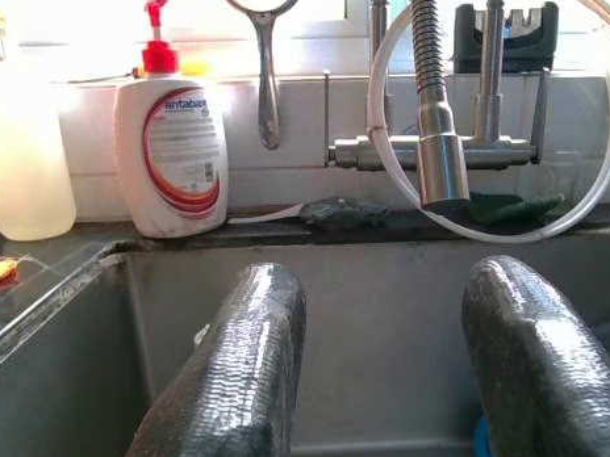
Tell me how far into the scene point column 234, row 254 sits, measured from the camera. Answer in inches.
About 17.7in.
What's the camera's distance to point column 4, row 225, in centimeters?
About 46.9cm.
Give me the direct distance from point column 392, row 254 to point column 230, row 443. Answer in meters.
About 0.401m.
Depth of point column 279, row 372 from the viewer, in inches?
About 2.7in.
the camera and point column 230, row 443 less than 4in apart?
Yes.
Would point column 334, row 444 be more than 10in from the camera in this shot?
Yes.
